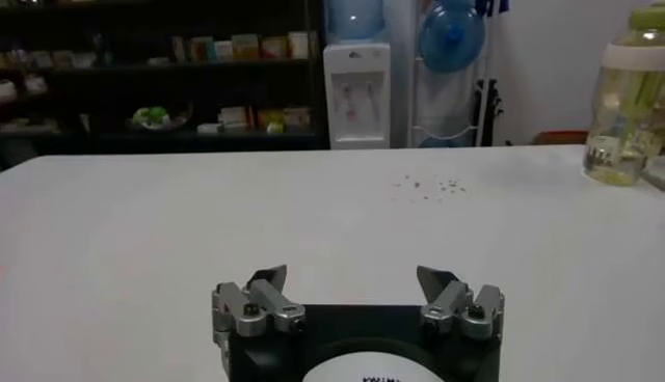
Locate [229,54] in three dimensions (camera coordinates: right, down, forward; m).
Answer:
(-0.576, -0.753, 1.840)

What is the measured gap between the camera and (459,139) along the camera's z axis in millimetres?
1697

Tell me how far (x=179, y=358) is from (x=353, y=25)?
152.5 centimetres

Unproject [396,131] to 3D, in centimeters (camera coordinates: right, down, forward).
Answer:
(34.7, -36.7, 199.2)

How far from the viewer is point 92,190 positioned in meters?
0.620

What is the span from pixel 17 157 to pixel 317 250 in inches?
117.50

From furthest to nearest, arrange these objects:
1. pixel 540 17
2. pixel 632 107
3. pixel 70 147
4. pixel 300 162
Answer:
1. pixel 70 147
2. pixel 540 17
3. pixel 300 162
4. pixel 632 107

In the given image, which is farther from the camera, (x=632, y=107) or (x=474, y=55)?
(x=474, y=55)

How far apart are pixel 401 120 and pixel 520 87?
0.633 metres

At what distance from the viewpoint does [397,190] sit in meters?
0.537

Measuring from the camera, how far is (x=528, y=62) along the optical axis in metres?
1.740

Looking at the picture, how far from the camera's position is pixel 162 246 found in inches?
17.74

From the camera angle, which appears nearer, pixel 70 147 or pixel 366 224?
pixel 366 224

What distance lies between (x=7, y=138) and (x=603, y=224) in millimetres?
3126

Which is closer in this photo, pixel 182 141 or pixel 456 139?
pixel 456 139

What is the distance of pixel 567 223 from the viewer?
1.409ft

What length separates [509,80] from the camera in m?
1.791

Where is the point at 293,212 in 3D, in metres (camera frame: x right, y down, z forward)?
(-0.062, 0.026, 0.503)

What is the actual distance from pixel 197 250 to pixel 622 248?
50.1cm

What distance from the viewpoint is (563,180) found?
1.728 feet

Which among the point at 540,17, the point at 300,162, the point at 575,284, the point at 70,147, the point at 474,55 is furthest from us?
the point at 70,147

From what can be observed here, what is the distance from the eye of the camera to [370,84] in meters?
1.553

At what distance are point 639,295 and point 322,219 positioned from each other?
1.148 ft
